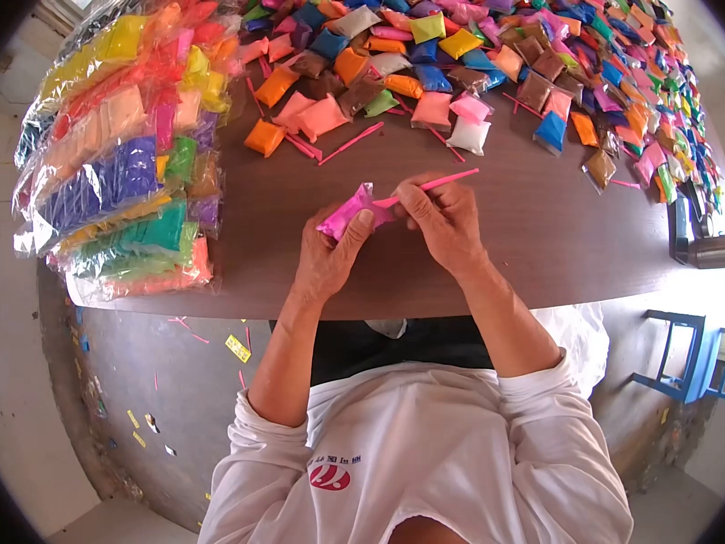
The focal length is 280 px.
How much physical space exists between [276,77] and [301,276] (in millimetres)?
311

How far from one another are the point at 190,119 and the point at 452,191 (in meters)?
0.33

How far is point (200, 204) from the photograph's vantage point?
333 millimetres

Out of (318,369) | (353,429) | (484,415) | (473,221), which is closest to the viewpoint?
(473,221)

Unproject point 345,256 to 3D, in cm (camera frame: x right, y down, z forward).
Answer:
(-1.7, -1.5, 27.5)

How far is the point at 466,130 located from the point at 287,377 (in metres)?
0.38

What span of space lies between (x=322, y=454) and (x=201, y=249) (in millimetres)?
308

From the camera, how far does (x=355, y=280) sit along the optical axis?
35.0cm

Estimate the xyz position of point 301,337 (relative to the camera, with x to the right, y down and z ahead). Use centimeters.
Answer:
(-7.0, 7.5, 30.9)

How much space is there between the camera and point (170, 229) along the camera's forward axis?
263 mm

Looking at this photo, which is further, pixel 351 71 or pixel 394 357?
pixel 394 357

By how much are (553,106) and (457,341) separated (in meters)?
0.44

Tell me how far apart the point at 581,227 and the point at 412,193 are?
0.29 m

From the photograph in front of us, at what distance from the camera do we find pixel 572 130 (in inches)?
12.37

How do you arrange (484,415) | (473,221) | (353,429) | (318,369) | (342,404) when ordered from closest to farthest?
(473,221), (484,415), (353,429), (342,404), (318,369)

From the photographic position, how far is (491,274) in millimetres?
269

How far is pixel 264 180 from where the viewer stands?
36.4cm

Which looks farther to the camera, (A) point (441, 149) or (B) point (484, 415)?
(A) point (441, 149)

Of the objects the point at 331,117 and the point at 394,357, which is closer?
the point at 331,117

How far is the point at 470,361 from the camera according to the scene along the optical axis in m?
0.44

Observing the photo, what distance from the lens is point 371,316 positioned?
1.133 ft

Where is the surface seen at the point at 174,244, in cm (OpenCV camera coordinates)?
(-21.7, -3.1, 26.7)

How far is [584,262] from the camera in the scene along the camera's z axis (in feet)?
1.06
